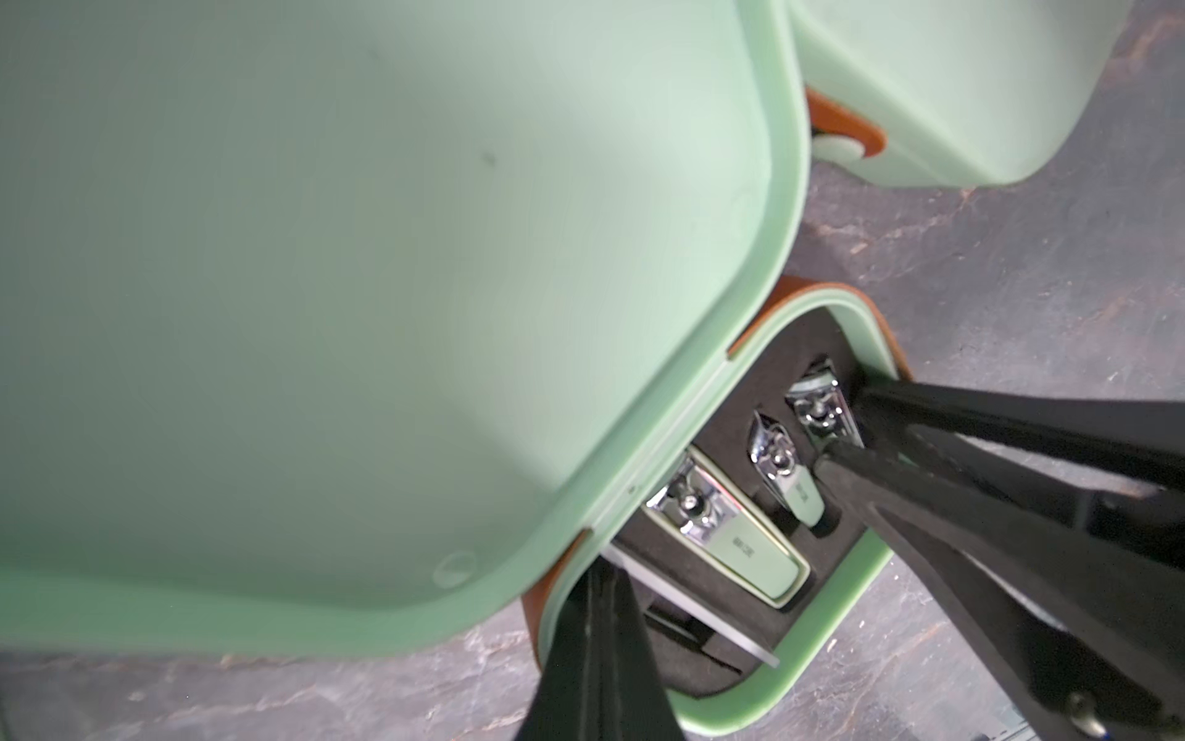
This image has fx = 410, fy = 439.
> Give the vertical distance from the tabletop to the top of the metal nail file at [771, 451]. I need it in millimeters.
15
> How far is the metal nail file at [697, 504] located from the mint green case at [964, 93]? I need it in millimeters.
89
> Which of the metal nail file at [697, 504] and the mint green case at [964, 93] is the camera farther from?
metal nail file
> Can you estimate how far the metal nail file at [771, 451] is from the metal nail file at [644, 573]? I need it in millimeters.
43
